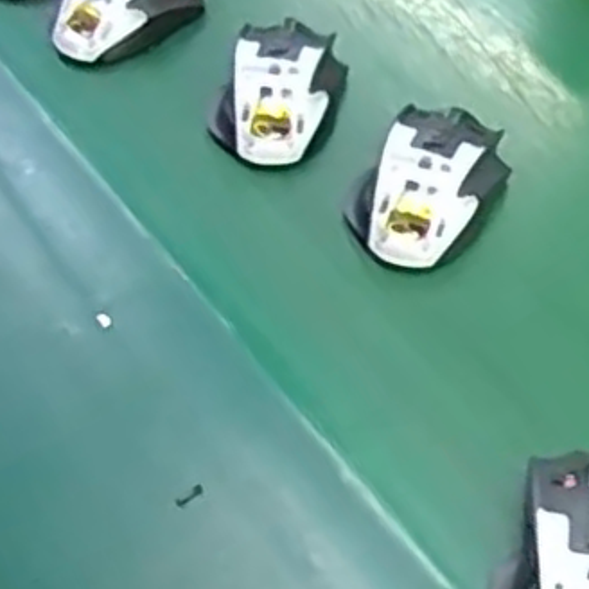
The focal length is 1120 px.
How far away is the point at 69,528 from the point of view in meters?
0.517

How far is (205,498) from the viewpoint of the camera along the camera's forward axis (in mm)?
526

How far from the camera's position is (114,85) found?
28.79 inches

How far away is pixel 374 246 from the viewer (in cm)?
61.5

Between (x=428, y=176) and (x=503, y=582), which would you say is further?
(x=428, y=176)

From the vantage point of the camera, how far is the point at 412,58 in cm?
72.7

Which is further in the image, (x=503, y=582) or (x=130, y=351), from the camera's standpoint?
(x=130, y=351)

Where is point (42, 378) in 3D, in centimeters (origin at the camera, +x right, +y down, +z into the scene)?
(-12.9, 4.3, 57.0)

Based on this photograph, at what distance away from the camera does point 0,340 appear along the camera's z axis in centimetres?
58.4

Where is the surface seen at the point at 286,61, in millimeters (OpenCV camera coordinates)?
(-5, -140, 672)

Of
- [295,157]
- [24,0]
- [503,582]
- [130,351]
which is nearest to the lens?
[503,582]

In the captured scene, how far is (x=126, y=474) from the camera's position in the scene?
53.6 centimetres

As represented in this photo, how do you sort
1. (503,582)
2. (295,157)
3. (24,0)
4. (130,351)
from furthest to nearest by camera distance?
(24,0)
(295,157)
(130,351)
(503,582)

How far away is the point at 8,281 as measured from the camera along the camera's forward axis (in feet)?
1.984

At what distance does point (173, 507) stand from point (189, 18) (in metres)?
0.361

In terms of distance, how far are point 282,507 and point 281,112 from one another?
9.87 inches

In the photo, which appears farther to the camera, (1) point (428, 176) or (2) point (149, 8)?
(2) point (149, 8)

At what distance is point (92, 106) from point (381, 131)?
0.648 ft

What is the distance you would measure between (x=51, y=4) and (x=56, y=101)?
0.072m

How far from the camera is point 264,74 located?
0.666m

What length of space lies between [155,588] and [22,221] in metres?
0.235

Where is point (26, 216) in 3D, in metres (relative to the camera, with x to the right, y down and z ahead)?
(-0.153, -0.045, 0.634)

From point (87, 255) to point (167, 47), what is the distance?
0.621 ft
